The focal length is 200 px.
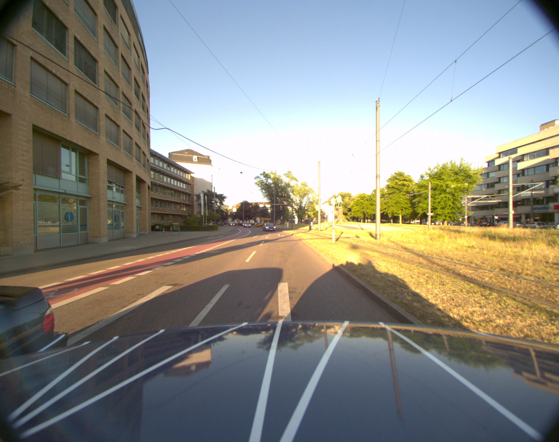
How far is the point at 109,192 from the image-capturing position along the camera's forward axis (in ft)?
56.6

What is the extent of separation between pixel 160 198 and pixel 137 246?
31.4 m

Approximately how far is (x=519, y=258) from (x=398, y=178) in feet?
196

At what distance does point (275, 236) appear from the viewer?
912 inches

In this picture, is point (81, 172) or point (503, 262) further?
point (81, 172)

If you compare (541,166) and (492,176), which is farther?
(492,176)

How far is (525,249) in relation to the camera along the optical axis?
33.3 ft

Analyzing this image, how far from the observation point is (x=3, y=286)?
236 inches

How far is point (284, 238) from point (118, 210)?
1620 cm

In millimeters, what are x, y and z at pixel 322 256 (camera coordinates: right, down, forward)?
(1890, 1481, 8848)

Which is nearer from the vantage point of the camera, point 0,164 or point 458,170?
point 0,164

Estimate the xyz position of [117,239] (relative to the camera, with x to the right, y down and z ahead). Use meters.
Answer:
(-15.44, 1.54, 18.60)

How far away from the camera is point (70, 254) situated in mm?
10640

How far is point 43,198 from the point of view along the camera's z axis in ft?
41.9

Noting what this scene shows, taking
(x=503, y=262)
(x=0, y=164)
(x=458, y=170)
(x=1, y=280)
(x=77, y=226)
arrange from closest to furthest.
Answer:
(x=1, y=280) < (x=503, y=262) < (x=0, y=164) < (x=77, y=226) < (x=458, y=170)

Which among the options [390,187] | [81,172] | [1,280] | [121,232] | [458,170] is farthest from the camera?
[390,187]

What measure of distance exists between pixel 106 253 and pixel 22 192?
15.1ft

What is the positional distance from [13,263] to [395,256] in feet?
55.4

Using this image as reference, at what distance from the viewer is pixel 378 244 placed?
45.1ft

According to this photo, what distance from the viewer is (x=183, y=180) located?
2079 inches

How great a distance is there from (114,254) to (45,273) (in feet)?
12.9

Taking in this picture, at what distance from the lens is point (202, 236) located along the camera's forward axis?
25185 millimetres

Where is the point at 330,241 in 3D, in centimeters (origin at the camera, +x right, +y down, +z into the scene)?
(413, 147, 1620)
